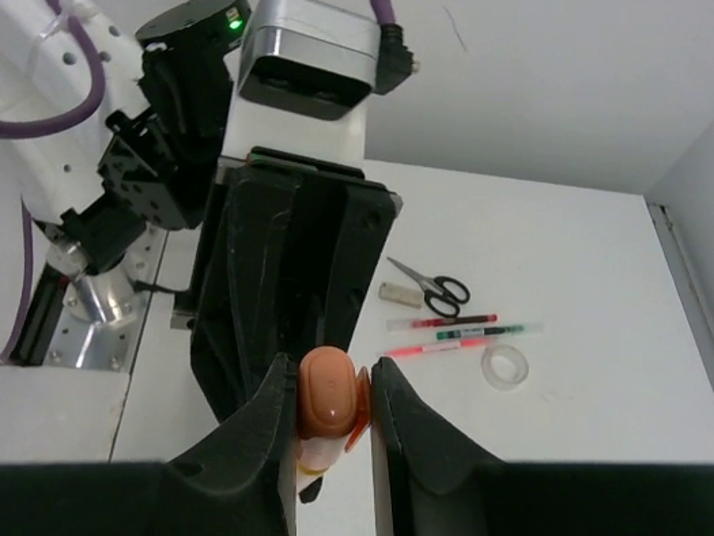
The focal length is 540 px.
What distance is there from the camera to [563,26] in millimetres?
718

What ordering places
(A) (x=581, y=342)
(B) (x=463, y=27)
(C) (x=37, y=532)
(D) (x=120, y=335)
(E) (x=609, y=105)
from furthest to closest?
1. (E) (x=609, y=105)
2. (B) (x=463, y=27)
3. (A) (x=581, y=342)
4. (D) (x=120, y=335)
5. (C) (x=37, y=532)

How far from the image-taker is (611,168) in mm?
919

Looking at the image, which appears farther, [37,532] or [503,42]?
[503,42]

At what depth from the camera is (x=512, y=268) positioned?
71.8 centimetres

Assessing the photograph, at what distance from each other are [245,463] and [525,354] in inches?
24.22

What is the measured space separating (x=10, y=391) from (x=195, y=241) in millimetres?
256

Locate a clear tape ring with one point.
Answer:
(488,361)

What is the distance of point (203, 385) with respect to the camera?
0.758 ft

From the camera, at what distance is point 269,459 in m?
0.08

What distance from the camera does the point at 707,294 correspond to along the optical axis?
2.577 feet

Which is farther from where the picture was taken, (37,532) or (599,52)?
(599,52)

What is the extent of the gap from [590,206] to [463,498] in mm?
846

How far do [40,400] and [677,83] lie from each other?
91.2 cm

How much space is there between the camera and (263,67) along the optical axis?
0.17m

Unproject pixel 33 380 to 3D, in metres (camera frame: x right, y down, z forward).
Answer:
(-0.329, 0.114, 0.527)

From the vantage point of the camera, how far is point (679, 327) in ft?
2.33

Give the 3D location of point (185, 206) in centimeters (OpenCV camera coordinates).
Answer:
(-9.7, -3.5, 30.2)
